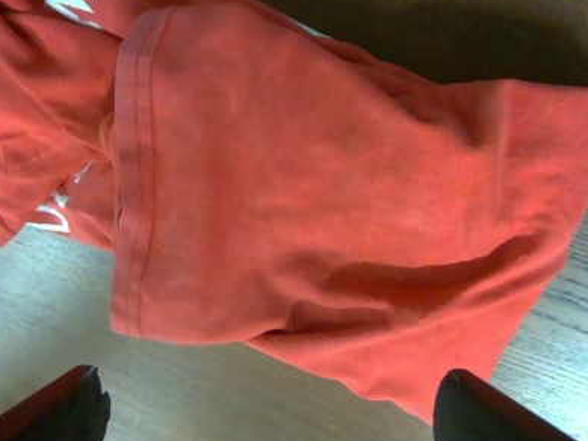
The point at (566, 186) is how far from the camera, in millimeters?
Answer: It's about 172 millimeters away.
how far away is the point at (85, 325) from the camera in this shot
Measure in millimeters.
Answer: It's roughly 330 millimeters from the lens.
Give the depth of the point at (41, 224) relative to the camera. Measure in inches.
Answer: It's about 11.3 inches away.
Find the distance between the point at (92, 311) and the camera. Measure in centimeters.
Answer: Looks like 32.3 centimeters.
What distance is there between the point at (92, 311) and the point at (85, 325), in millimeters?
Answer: Roughly 15 millimeters.
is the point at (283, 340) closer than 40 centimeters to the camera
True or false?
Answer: True.
